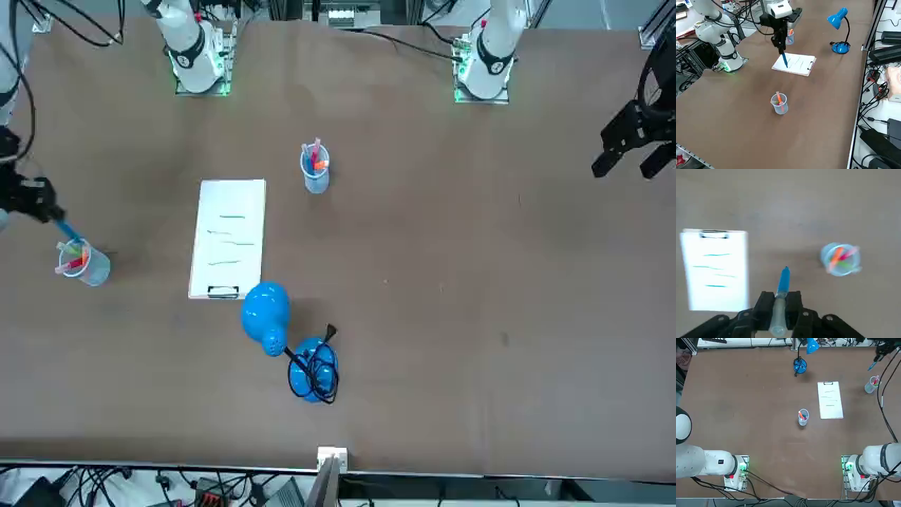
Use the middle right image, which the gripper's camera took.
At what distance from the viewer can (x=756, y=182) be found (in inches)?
17.32

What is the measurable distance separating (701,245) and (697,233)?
4.2 cm

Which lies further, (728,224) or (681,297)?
(681,297)

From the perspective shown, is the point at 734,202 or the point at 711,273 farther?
the point at 711,273

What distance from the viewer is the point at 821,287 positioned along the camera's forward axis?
49.9 cm

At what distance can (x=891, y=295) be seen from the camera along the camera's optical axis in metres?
0.501

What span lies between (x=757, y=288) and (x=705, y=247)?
0.770 feet

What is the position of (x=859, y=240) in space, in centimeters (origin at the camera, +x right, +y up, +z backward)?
(24.3, 5.1, -46.7)

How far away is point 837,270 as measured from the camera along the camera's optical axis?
1.335ft

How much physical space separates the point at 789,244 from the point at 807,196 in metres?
0.167

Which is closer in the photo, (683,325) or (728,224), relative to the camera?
(728,224)

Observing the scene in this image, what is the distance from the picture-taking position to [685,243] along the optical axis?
1.566 ft

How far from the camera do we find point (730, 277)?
1.625ft

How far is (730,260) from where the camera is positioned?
0.484 meters

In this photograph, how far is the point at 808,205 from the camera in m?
0.450

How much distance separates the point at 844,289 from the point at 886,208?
1.024ft

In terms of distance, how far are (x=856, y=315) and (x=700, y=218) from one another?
669 millimetres

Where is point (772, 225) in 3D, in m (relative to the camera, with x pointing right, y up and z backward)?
(-0.058, 0.099, -0.463)

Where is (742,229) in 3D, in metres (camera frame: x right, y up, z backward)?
(-0.164, 0.087, -0.467)

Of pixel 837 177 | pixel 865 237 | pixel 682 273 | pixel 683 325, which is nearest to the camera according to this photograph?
pixel 837 177

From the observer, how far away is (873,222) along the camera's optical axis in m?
0.456

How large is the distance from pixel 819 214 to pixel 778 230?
14.7cm

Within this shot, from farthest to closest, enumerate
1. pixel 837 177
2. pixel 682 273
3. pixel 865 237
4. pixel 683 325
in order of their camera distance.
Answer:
pixel 683 325 > pixel 682 273 > pixel 865 237 > pixel 837 177
